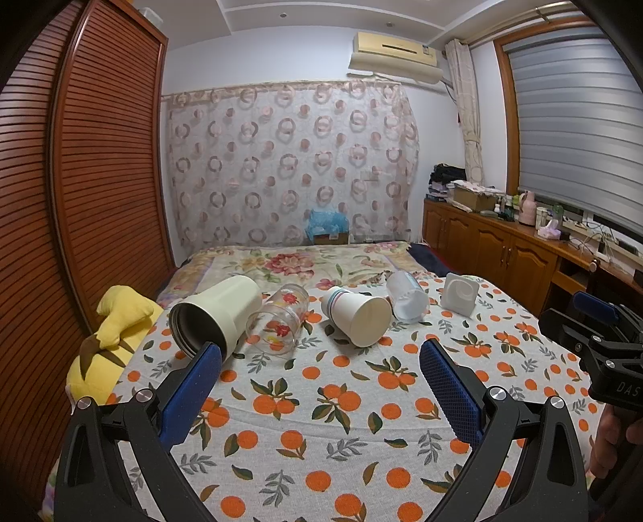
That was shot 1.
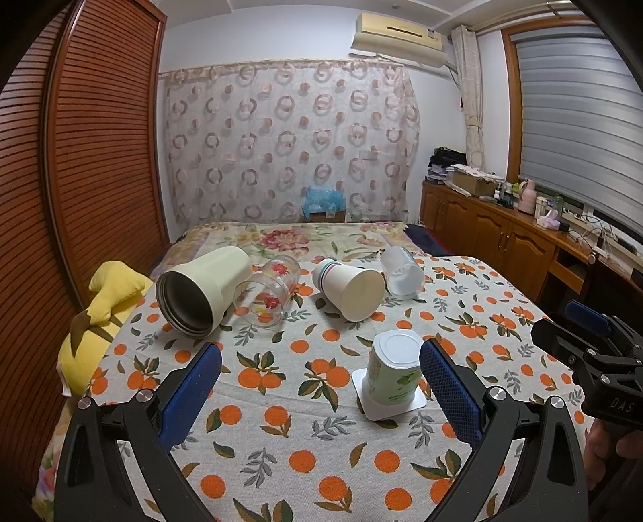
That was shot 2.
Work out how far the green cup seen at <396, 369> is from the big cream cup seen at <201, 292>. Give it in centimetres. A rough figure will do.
20
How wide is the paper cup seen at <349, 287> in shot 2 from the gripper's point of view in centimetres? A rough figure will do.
6
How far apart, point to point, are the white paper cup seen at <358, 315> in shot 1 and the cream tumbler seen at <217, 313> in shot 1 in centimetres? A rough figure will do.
17
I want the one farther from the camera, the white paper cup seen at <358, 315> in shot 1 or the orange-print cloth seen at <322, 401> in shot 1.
white paper cup
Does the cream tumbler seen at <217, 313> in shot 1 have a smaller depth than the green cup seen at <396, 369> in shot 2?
No.
